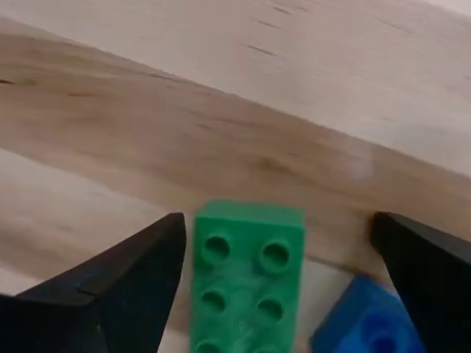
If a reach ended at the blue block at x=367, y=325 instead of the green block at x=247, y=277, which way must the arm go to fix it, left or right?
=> left
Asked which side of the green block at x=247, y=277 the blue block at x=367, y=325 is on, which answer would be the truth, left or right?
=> right
